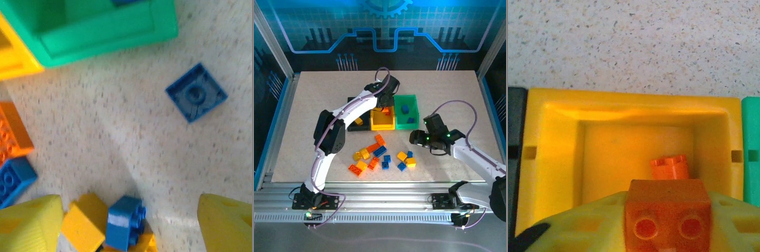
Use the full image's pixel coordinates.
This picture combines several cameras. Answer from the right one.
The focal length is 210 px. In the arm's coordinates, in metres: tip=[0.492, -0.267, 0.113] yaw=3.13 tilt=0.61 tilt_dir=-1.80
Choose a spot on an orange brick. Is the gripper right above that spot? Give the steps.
Orange brick: pixel (667, 204)
Going straight down, the gripper lands at: (667, 202)
Offset right in the image ≈ -0.003 m
Offset up in the image ≈ 0.004 m
Image right, in the arm's axes = (cos(yaw), sin(yaw)) = (cos(3.13), sin(3.13)) = (-1.000, 0.012)
Image up, in the arm's axes = (-sin(yaw), cos(yaw)) = (-0.012, -1.000)
Move = offset right * image right + offset up * image up = -0.003 * (-1.000, 0.012) + 0.004 * (-0.012, -1.000) = (0.003, -0.004) m
New position = tip + move = (0.492, -0.267) + (0.003, -0.004) = (0.495, -0.271) m
Distance to move = sqrt(0.003^2 + (-0.004)^2) = 0.005 m
Lined up (within 0.02 m)? 0.005 < 0.02, so yes
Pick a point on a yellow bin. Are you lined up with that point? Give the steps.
Yellow bin: pixel (554, 158)
Going straight down, the gripper lands at: (667, 202)
Offset right in the image ≈ -0.063 m
Offset up in the image ≈ 0.019 m
Image right, in the arm's axes = (cos(yaw), sin(yaw)) = (cos(3.13), sin(3.13)) = (-1.000, 0.012)
Image up, in the arm's axes = (-sin(yaw), cos(yaw)) = (-0.012, -1.000)
Move = offset right * image right + offset up * image up = -0.063 * (-1.000, 0.012) + 0.019 * (-0.012, -1.000) = (0.063, -0.020) m
New position = tip + move = (0.492, -0.267) + (0.063, -0.020) = (0.555, -0.287) m
Distance to move = sqrt(0.063^2 + (-0.020)^2) = 0.066 m
Lined up (within 0.02 m)? 0.066 >= 0.02, so no
